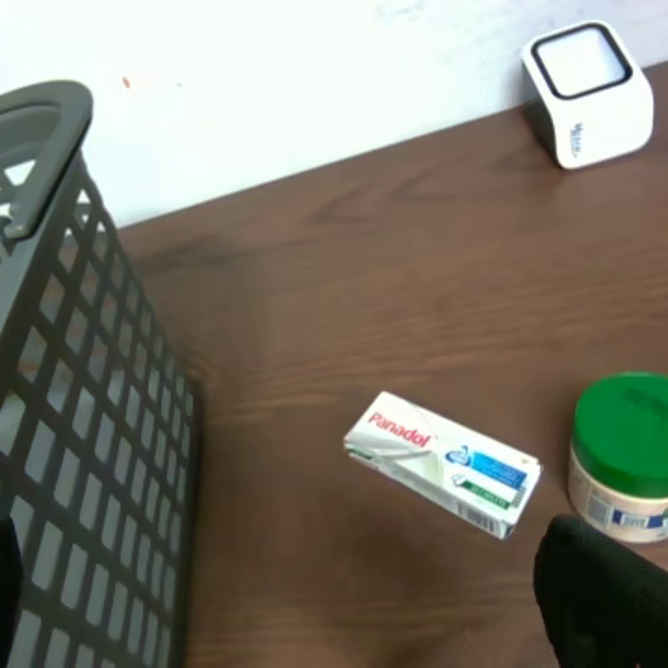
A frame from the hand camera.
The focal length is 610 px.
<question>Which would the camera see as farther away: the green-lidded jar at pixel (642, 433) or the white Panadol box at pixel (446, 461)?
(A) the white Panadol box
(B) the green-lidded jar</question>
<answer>A</answer>
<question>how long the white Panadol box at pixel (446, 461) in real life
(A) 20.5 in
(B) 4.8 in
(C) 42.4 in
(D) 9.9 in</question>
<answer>B</answer>
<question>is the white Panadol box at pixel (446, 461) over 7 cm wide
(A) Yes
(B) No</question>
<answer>B</answer>
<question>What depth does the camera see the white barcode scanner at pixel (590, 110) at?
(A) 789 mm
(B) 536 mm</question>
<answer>B</answer>
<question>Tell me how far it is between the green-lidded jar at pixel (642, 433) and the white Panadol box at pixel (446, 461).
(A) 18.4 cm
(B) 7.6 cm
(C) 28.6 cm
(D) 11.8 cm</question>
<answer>D</answer>
